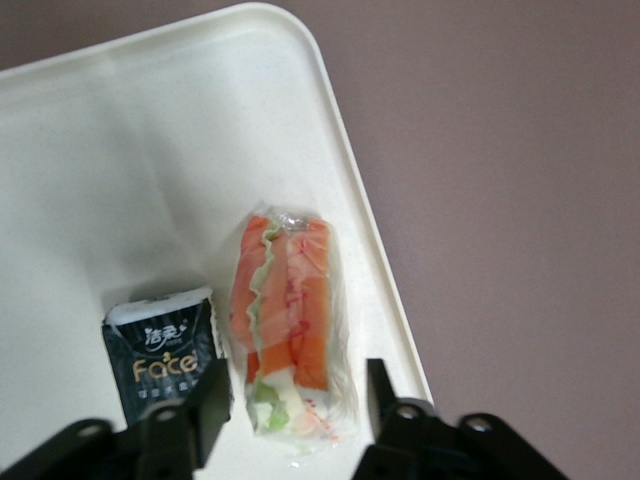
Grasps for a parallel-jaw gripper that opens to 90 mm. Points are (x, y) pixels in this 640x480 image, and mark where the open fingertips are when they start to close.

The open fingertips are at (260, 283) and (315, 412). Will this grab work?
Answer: No

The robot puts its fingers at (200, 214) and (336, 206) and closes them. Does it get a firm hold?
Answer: No

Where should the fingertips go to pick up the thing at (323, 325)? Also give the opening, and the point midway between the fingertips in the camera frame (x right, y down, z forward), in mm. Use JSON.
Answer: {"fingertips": [[211, 351], [356, 329]], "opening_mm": 75, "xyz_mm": [-20, 52, 200]}

